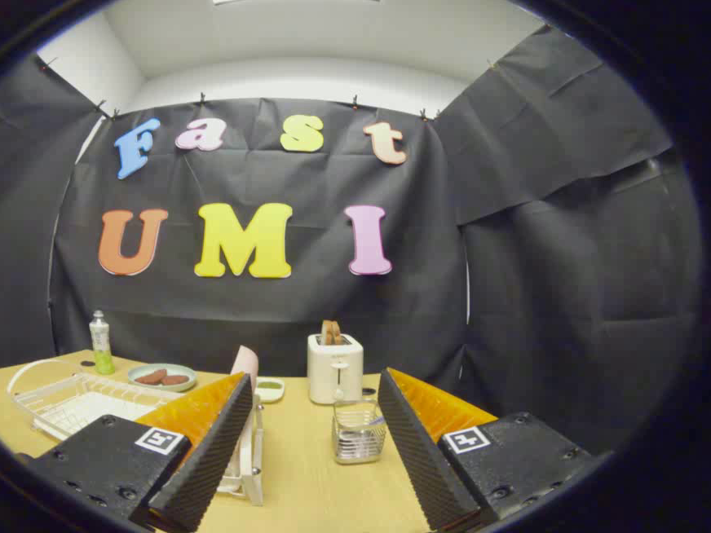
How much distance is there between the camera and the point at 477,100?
0.904m

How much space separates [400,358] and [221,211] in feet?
3.094

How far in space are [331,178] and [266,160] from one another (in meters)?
0.295

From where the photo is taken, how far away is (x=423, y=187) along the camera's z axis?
1150 millimetres

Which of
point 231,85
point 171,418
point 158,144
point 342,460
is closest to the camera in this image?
point 171,418

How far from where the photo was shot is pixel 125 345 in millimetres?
652

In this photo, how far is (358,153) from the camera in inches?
44.42

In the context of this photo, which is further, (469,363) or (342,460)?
(469,363)

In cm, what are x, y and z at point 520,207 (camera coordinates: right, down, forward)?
(61.3, -24.5, 79.5)

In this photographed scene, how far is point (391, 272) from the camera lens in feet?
3.335

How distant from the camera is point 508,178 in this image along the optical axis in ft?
2.744

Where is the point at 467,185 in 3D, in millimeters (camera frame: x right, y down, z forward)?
(525, -421, 1074)

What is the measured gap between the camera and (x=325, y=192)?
1.035 m

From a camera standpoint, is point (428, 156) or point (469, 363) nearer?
point (469, 363)

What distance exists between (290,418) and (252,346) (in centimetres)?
43.7

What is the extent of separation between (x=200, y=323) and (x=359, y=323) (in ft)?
1.871

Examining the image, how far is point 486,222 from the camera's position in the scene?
3.216ft

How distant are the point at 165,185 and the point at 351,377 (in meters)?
1.066

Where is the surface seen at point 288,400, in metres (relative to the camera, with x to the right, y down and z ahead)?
(-0.148, 0.364, 0.529)

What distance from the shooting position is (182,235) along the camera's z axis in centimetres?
82.6

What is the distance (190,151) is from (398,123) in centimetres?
107.7

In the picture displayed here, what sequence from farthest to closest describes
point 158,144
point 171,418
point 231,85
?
point 231,85 → point 158,144 → point 171,418

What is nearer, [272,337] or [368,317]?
[272,337]
